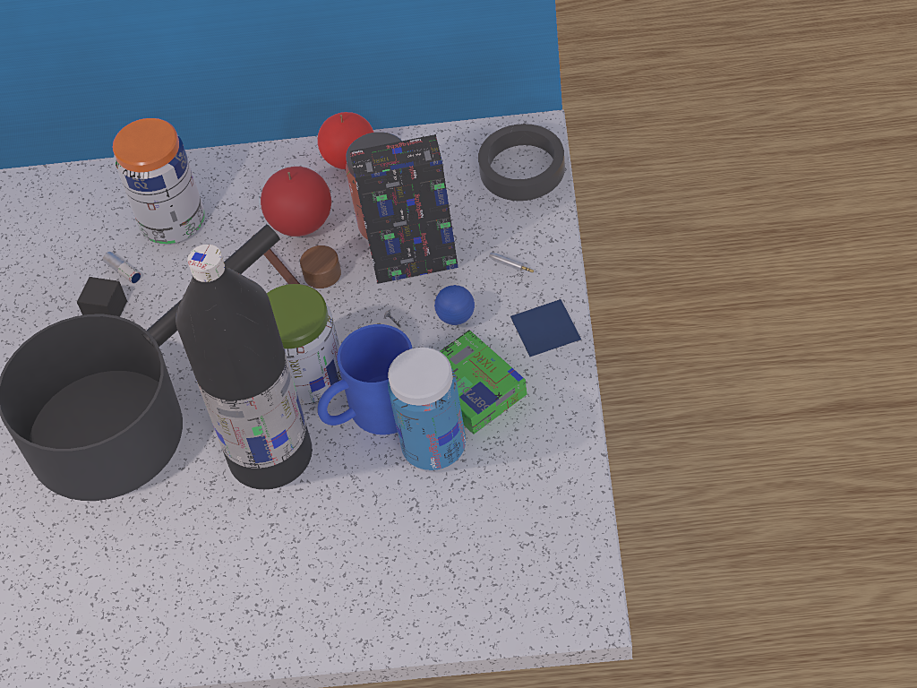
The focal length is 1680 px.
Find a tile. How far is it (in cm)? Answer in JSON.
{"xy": [545, 328], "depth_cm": 178.3}
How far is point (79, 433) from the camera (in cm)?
175.7
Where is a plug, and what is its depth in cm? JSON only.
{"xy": [509, 262], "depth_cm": 183.6}
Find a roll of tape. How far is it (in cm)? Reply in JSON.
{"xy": [527, 184], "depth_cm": 188.1}
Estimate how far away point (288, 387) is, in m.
1.613
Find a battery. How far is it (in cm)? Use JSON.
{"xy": [122, 267], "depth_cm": 187.9}
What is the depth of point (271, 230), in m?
1.741
